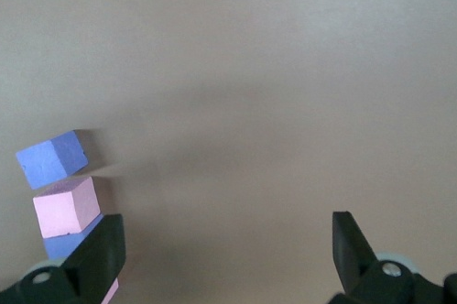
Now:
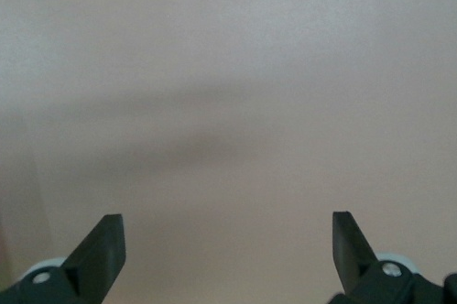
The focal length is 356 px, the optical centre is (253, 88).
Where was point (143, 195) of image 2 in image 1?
[278, 200]
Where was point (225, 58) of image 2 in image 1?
[366, 38]
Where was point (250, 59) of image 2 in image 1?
[395, 38]
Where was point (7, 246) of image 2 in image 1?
[135, 261]
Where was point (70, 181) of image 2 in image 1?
[198, 189]
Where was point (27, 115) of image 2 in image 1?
[148, 119]
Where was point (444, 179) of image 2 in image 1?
out of view
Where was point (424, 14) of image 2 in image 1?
out of view
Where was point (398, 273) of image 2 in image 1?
on the gripper
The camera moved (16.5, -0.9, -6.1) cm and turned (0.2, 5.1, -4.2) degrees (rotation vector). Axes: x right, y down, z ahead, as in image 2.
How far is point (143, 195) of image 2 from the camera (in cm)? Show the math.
In image 1: (278, 200)
Lens distortion: small
With the camera's turn undone = (278, 200) rotated by (-0.2, -5.1, 4.2) degrees = (238, 202)
Disparity in x = 238 − 143 = 95 px
Pixels from centre = 238 − 253 = -15 px
Depth = (focal length × move right − pixels from centre × move ahead) ÷ disparity = (356 × 16.5 − (-15) × (-6.1)) ÷ 95 = (5874 − 91.5) ÷ 95 = 5782.5 ÷ 95 = 60.9 cm
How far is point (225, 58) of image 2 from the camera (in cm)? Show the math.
In image 1: (366, 38)
Lens distortion: small
With the camera's turn undone = (366, 38) rotated by (-0.2, -5.1, 4.2) degrees = (335, 48)
Disparity in x = 335 − 225 = 110 px
Pixels from centre = 335 − 253 = 82 px
Depth = (focal length × move right − pixels from centre × move ahead) ÷ disparity = (356 × 16.5 − 82 × (-6.1)) ÷ 110 = (5874 − (-500.2)) ÷ 110 = 6374.2 ÷ 110 = 57.9 cm
